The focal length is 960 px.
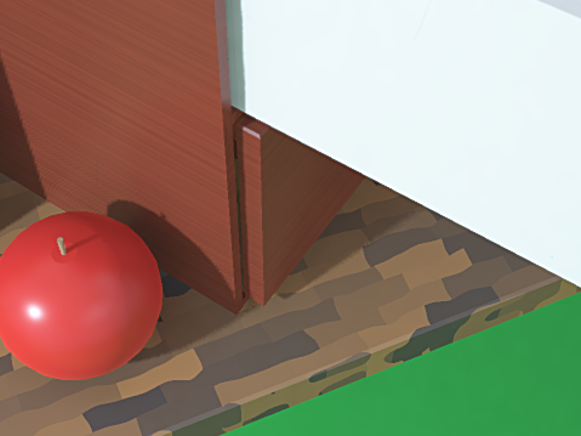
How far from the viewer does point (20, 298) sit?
0.428m

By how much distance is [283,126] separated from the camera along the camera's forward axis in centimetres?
37.3

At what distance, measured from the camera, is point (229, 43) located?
1.165 feet

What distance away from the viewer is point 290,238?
0.479 metres

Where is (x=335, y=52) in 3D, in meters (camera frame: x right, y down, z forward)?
(0.015, -0.056, 0.324)

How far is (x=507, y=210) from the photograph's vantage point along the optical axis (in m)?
0.330

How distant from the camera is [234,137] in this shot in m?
0.557

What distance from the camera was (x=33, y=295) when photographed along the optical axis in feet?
1.399

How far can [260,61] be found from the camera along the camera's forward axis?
352 mm

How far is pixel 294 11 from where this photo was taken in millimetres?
321
